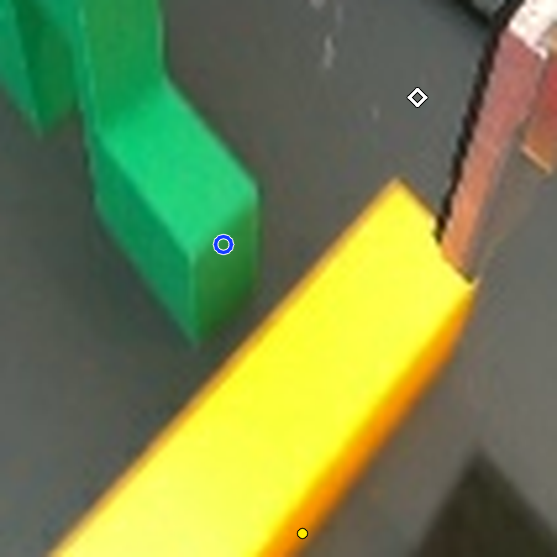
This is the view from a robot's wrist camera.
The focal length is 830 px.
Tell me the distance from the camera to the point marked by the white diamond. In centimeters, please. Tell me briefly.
35.7 centimeters or so.
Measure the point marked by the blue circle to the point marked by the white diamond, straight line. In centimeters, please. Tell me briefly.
Roughly 12.4 centimeters in a straight line.
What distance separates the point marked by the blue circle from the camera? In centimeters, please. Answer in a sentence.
The depth is 27.5 centimeters.
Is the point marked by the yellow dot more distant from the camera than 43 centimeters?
No
